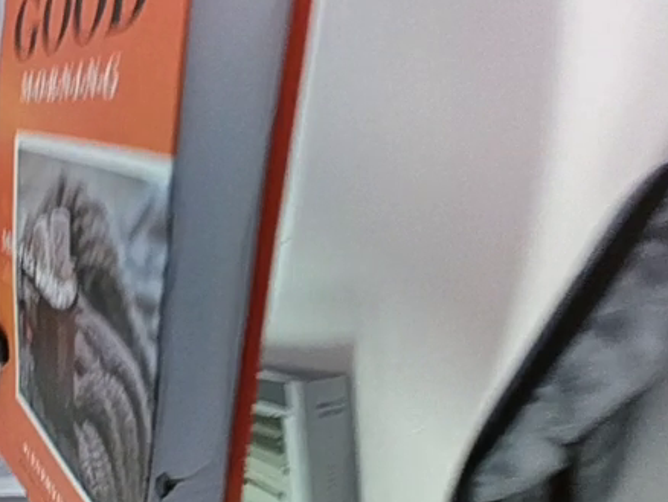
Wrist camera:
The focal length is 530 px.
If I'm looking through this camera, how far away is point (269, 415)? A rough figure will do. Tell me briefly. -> Maybe 34 centimetres.
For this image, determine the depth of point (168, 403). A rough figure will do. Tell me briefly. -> 14 centimetres from the camera.
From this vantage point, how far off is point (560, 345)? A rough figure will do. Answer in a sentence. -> The camera is 18 centimetres from point (560, 345).
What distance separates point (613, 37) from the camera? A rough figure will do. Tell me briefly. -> Maybe 19 centimetres.
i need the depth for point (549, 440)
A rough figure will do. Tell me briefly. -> Maybe 18 centimetres.
